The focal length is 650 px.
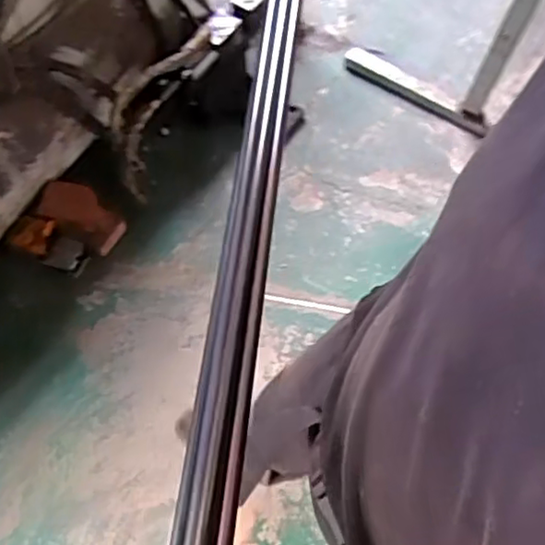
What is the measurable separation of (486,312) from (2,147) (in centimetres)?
154.5

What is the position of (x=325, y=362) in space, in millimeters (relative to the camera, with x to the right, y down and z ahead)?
(59, 100, 715)

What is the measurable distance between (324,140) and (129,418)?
0.93 m

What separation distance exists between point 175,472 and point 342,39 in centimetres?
137.7

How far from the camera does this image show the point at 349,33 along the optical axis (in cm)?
204.4

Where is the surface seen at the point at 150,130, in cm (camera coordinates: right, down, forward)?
(-31.9, -37.0, 174.5)

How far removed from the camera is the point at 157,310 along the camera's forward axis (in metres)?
1.62

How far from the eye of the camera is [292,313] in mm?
1608

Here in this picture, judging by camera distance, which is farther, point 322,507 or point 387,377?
point 322,507

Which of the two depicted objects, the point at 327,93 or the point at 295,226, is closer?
the point at 295,226

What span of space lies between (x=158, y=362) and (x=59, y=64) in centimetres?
77.0

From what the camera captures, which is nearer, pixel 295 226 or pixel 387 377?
pixel 387 377

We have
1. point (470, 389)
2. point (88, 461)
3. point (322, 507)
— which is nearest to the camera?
point (470, 389)

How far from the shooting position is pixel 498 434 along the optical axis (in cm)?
25.4

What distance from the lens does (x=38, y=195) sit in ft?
5.49

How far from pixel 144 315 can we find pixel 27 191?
435 millimetres

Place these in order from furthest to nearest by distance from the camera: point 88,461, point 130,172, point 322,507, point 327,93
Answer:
point 327,93 → point 130,172 → point 88,461 → point 322,507

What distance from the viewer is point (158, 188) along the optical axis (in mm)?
1749

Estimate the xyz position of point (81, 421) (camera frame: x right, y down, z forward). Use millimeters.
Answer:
(-448, 351, 1514)

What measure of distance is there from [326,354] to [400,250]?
99.3 centimetres

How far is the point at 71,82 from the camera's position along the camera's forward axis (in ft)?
5.45

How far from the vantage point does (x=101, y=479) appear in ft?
4.59

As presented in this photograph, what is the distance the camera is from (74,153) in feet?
5.72
